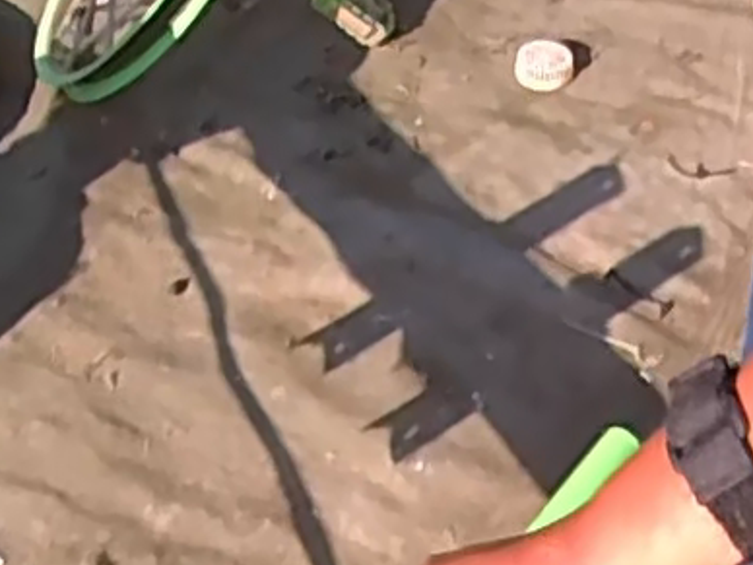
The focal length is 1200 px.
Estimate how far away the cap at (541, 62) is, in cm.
107.7
